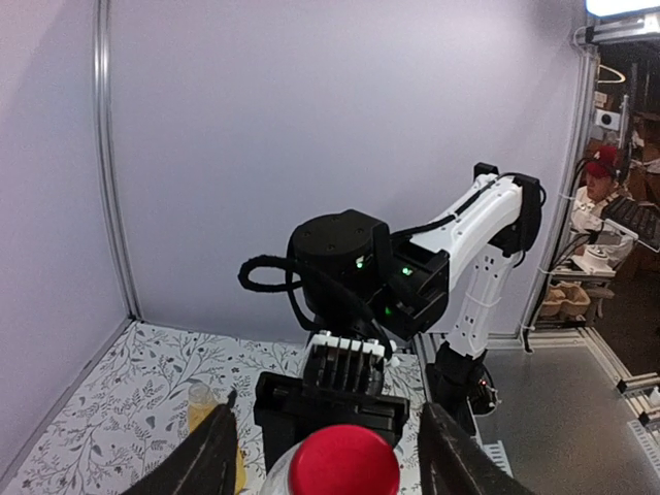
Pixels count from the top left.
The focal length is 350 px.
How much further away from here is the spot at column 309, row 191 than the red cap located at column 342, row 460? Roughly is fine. Approx. 24 inches
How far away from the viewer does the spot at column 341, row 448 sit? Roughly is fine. Approx. 3 inches
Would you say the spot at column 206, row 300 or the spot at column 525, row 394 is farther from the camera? The spot at column 206, row 300
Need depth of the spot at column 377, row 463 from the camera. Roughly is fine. Approx. 3 inches
